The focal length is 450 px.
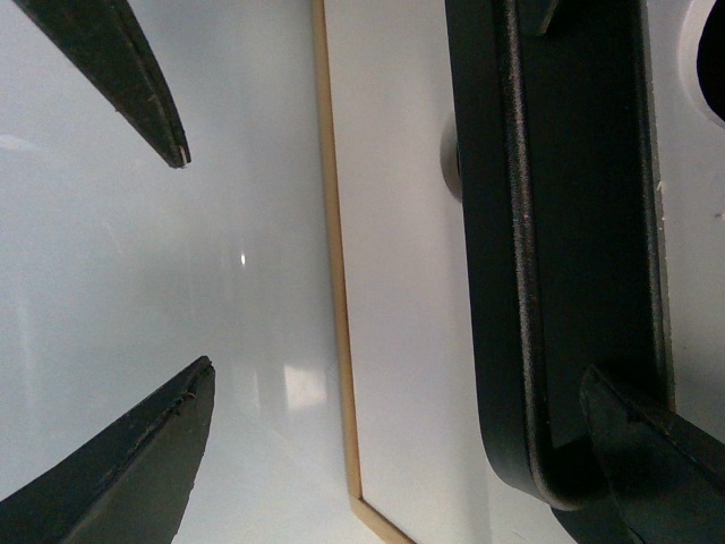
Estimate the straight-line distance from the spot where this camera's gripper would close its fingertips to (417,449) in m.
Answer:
0.099

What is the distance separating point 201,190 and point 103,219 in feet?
0.141

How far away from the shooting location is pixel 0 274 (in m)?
0.171

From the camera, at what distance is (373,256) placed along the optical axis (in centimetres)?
20.3

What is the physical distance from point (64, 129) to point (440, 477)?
204mm

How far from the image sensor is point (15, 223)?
6.81 inches

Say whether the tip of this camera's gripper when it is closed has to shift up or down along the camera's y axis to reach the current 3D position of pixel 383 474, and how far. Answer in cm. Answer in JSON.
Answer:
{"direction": "down", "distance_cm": 7.1}

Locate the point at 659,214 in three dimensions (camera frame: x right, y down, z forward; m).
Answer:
(0.059, -0.012, 0.089)

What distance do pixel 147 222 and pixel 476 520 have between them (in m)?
0.178

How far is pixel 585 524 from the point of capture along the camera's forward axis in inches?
3.84

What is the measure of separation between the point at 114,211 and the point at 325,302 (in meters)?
0.110

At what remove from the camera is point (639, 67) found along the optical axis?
0.281 feet

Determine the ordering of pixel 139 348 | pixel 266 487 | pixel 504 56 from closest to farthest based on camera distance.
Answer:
1. pixel 504 56
2. pixel 139 348
3. pixel 266 487

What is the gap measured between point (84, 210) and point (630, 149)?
0.194 m

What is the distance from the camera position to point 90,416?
7.34 inches

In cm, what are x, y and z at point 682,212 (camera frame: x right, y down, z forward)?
(6.3, -1.3, 8.8)

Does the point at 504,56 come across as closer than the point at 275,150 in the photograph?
Yes

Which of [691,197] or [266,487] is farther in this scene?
[266,487]

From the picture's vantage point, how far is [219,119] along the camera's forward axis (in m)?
0.215

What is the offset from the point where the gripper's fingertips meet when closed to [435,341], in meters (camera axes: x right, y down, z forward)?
(0.019, 0.001, 0.067)

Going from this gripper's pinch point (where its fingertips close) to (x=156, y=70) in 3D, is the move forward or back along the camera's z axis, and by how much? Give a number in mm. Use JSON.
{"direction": "back", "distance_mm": 22}

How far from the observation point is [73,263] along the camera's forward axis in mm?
183

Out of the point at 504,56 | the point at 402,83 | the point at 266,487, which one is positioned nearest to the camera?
the point at 504,56

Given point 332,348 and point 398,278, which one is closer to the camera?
point 398,278

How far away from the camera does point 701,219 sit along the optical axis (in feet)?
0.282

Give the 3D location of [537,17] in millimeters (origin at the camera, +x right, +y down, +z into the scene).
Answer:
(32, -47, 81)

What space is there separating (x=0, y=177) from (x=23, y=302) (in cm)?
4.8
